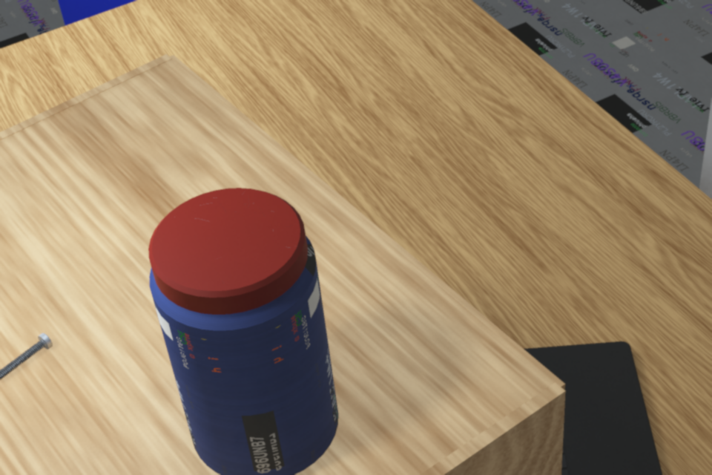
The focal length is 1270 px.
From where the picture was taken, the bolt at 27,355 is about 0.72 m away.
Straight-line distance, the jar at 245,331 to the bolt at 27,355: 0.21 m.
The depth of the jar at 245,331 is 0.56 m.
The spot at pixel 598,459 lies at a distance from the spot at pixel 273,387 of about 0.82 m.
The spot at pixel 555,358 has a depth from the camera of 1.45 m.
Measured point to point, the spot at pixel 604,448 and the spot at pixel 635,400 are 0.08 m apart.
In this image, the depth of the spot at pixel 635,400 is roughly 1.40 m.
